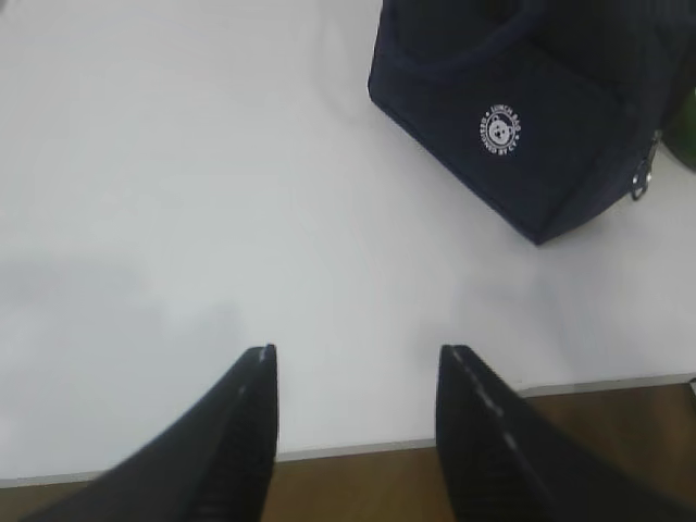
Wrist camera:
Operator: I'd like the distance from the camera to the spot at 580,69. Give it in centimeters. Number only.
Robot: 28
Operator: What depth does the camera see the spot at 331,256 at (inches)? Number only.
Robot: 14
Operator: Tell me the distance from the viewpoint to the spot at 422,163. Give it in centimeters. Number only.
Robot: 42
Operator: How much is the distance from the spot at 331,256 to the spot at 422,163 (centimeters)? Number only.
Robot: 12
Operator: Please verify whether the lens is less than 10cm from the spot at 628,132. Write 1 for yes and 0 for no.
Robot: 0
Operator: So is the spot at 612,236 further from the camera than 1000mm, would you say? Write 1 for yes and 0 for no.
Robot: 0
